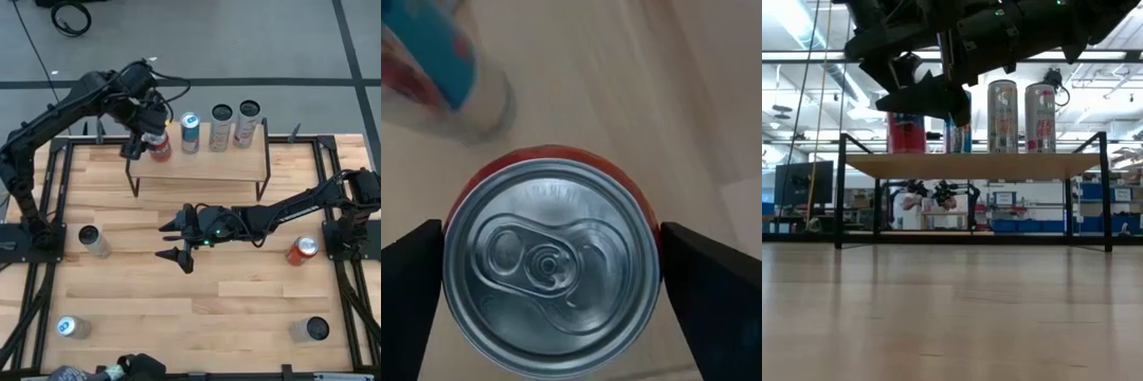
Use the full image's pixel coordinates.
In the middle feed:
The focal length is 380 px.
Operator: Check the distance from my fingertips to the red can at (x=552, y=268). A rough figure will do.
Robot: approx. 14 millimetres
